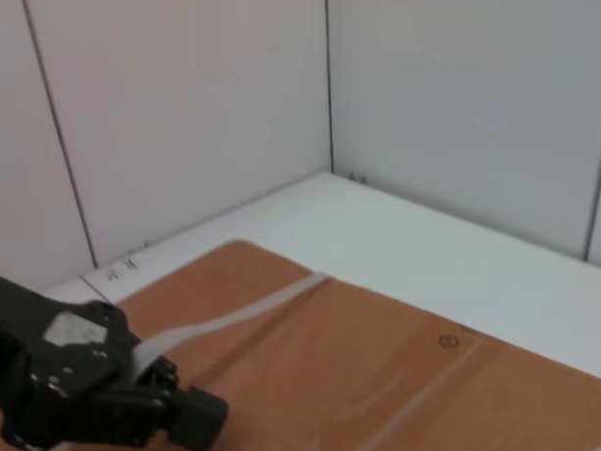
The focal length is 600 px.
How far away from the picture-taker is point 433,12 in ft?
2.431

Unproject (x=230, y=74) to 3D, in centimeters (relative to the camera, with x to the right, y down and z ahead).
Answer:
(-9.1, -19.6, 77.8)

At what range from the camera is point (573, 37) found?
634mm

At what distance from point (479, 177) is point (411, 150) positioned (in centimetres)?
10.9

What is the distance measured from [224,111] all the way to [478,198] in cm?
35.7

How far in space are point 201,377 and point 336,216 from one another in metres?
0.353

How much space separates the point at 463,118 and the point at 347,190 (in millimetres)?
220

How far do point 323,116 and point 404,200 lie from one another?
182 millimetres

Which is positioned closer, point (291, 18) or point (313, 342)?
point (313, 342)

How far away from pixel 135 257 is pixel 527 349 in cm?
47.7

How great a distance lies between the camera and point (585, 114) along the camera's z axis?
65.6 cm

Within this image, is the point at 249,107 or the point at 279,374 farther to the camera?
the point at 249,107

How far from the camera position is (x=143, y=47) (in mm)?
685

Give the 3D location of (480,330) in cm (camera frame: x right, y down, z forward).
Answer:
(18.1, 10.6, 60.4)

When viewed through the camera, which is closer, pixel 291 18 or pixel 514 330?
pixel 514 330

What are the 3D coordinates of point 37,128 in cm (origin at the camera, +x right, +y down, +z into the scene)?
(-27.4, -10.1, 63.3)

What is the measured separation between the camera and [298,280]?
69.5cm

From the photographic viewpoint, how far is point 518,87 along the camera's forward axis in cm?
69.9

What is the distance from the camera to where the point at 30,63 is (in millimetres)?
608

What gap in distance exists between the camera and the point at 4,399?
343 millimetres

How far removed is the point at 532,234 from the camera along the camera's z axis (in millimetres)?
761
